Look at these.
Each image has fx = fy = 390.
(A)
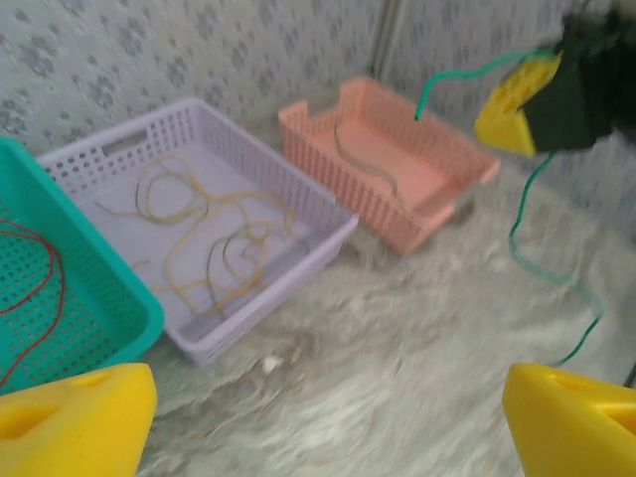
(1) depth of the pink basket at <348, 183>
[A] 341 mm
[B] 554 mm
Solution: [B]
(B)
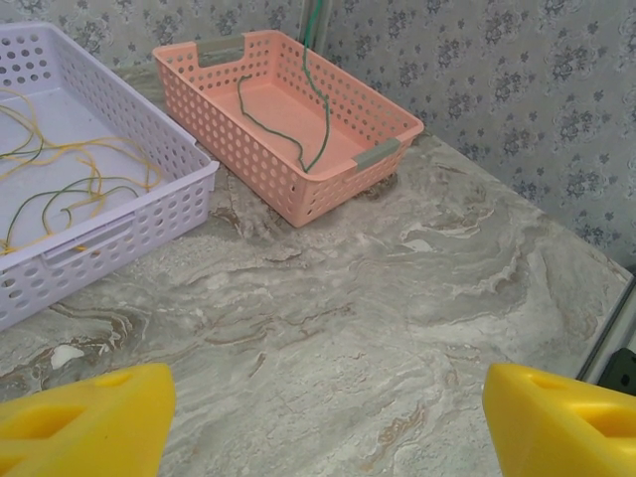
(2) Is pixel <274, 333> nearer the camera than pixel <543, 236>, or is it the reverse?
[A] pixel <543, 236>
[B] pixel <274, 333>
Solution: [B]
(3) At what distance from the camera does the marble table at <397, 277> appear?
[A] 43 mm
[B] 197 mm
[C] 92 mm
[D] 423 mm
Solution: [D]
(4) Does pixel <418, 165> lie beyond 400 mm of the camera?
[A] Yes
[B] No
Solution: [A]
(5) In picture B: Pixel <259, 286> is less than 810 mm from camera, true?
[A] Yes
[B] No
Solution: [A]
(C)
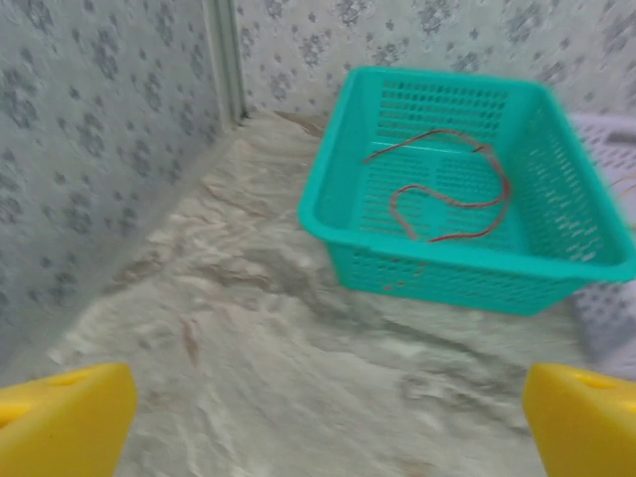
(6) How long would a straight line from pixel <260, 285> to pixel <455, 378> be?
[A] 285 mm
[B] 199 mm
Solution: [B]
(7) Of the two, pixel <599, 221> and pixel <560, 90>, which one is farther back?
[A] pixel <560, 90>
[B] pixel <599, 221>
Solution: [A]
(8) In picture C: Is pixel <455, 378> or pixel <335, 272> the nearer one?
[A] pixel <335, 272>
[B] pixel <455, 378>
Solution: [B]
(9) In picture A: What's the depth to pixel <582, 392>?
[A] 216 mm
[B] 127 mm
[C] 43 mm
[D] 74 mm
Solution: [D]
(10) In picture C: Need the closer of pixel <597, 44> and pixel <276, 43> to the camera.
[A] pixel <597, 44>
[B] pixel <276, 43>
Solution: [A]
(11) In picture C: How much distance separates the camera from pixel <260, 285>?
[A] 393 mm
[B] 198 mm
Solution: [A]
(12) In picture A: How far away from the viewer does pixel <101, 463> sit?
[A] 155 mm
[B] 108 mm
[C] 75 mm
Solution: [C]
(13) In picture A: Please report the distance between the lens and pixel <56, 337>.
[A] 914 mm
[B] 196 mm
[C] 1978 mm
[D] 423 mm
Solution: [D]
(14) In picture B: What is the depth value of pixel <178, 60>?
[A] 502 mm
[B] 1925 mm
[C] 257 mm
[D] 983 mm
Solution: [A]
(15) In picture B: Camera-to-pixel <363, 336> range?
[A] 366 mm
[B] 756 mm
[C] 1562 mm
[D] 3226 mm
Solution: [A]
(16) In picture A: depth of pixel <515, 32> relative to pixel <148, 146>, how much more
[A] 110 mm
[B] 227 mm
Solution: [A]
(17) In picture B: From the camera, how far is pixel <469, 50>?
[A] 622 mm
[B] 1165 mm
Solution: [A]
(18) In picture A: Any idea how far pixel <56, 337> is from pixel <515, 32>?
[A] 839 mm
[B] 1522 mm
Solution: [A]
